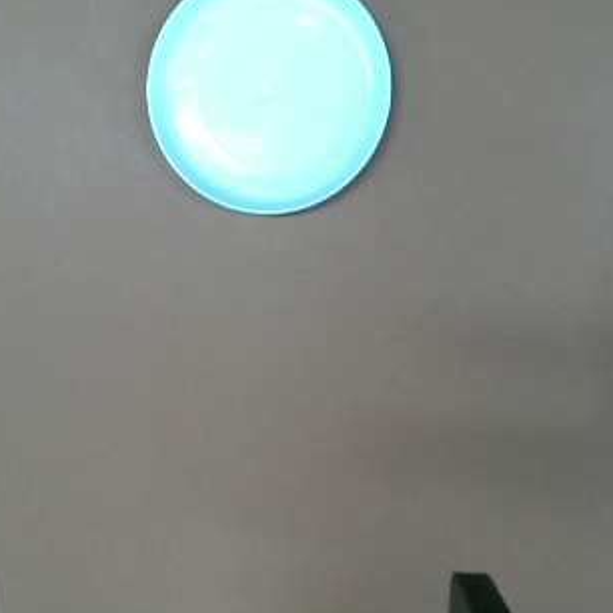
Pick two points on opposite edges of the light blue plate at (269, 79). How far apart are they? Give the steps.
Real span ≈ 18.4 cm
Edges: (147, 88), (389, 88)
Apparent span = 389 − 147 = 242 px
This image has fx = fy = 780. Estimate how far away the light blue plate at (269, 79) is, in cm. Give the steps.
Distance from the camera = focal length × real span / apparent span = 780 × 18.4 / 242 = 59.3 cm
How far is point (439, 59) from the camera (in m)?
0.59
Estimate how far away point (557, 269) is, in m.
0.60
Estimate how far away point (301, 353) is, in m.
0.63
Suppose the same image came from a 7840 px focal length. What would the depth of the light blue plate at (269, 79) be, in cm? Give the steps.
Distance from the camera = focal length × real span / apparent span = 7840 × 18.4 / 242 = 596.1 cm
